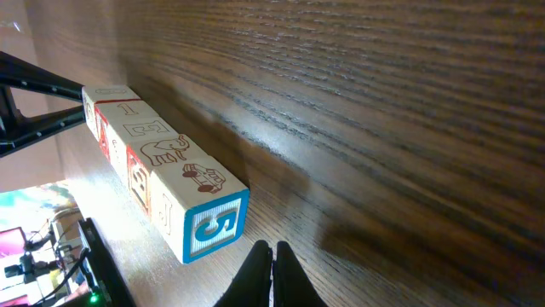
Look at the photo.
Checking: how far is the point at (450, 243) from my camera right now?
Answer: 2.5 inches
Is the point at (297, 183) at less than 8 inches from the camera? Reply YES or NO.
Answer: YES
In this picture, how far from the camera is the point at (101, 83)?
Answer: 10.5 inches
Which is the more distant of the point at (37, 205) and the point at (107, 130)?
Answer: the point at (37, 205)
